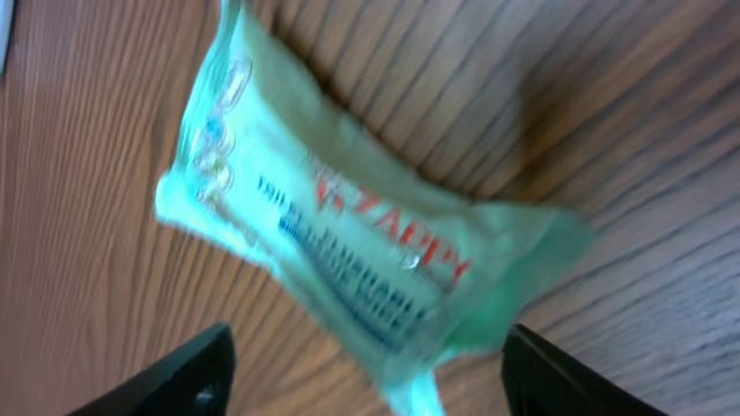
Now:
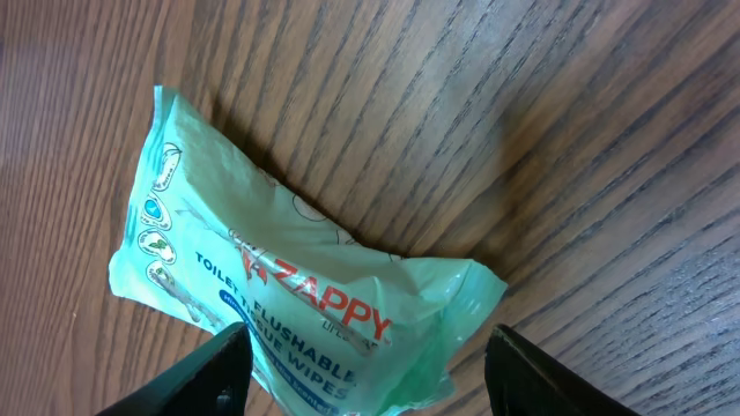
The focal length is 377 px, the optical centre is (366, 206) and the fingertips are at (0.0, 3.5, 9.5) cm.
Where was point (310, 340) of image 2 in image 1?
[385, 275]
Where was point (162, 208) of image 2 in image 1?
[225, 128]
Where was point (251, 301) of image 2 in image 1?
[320, 230]
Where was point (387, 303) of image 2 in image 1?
[470, 245]
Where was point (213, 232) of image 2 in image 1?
[284, 156]
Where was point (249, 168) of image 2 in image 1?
[316, 92]
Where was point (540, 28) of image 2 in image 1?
out of view
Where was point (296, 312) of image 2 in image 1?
[372, 246]
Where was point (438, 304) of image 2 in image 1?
[516, 252]
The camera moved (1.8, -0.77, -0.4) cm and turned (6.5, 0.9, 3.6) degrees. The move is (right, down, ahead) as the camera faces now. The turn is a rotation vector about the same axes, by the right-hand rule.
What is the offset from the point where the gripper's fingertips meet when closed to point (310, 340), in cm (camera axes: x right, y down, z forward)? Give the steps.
Match in image 1: (385, 275)
Lens distortion: small
With the camera's turn undone = (385, 275) rotated by (-6.5, -0.9, -3.6) degrees = (385, 319)
Parallax in x = 385 − 310 = 75 px
Pixels from centre = 385 − 366 = 19 px
Depth = (focal length × move right − pixels from centre × move ahead) / parallax = (377 × 1.8 − 19 × (-0.4)) / 75 = (678.6 − (-7.6)) / 75 = 686.2 / 75 = 9.1 cm
Right of the camera = (x − centre x) × depth / focal length = (310 − 366) × 9.1 / 377 = -1.4 cm
Down from the camera = (y − centre y) × depth / focal length = (340 − 206) × 9.1 / 377 = 3.2 cm
Offset = (right, down, depth) − fingertips = (-1.4, 3.2, 9.1) − (0.0, 3.5, 9.5) = (-1.4, -0.3, -0.4) cm
Between the fingers? yes
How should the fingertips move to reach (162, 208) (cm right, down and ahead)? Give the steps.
Match in image 1: (225, 128)
Lens distortion: small
With the camera's turn undone = (225, 128) rotated by (-6.5, -0.9, -3.6) degrees = (217, 180)
Parallax in x = 217 − 162 = 55 px
Pixels from centre = 217 − 366 = -149 px
Depth = (focal length × move right − pixels from centre × move ahead) / parallax = (377 × 1.8 − (-149) × (-0.4)) / 55 = (678.6 − 59.6) / 55 = 619 / 55 = 11.3 cm
Right of the camera = (x − centre x) × depth / focal length = (162 − 366) × 11.3 / 377 = -6.1 cm
Down from the camera = (y − centre y) × depth / focal length = (208 − 206) × 11.3 / 377 = 0.1 cm
Offset = (right, down, depth) − fingertips = (-6.1, 0.1, 11.3) − (0.0, 3.5, 9.5) = (-6.1, -3.4, 1.8) cm
Between the fingers? no
